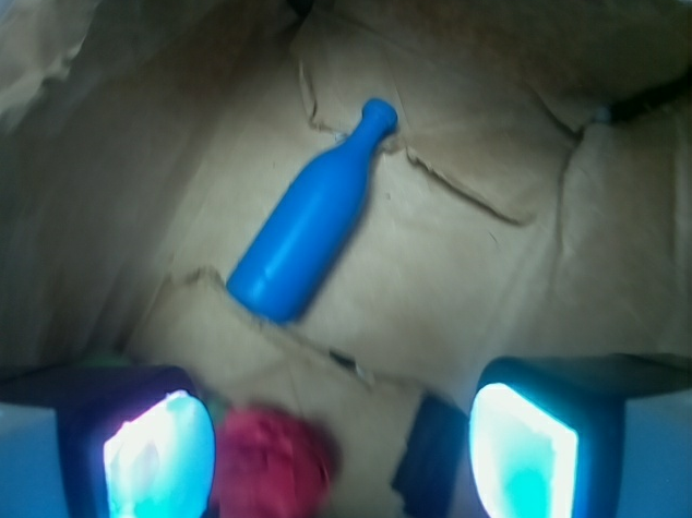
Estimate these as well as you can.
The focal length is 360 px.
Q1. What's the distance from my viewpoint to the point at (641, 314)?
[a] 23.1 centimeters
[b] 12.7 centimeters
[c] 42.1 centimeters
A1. [b]

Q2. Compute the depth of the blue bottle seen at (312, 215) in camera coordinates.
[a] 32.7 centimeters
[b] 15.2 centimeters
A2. [b]

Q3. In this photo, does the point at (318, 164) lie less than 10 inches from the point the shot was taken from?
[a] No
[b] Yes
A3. [b]

